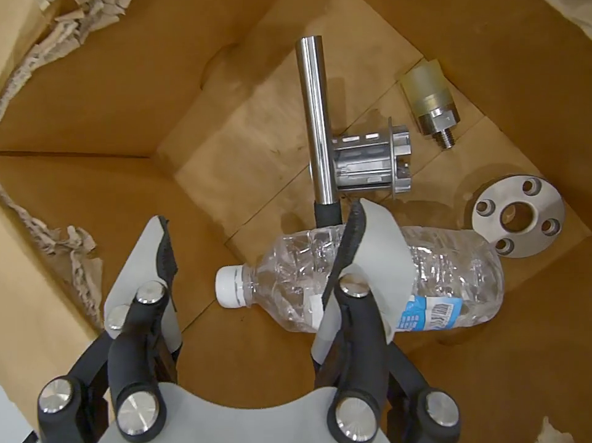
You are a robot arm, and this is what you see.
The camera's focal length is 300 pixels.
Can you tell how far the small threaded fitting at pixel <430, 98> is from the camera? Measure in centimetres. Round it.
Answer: Roughly 20 centimetres.
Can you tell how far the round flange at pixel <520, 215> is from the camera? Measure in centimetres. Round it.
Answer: Roughly 20 centimetres.
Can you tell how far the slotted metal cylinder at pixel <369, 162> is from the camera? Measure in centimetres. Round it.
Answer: Roughly 20 centimetres.
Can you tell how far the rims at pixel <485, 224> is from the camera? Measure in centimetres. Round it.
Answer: Roughly 20 centimetres.
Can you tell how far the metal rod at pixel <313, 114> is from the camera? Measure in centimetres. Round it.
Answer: Roughly 19 centimetres.
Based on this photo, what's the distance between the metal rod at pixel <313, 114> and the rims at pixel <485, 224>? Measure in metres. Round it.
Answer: The distance is about 0.14 metres.
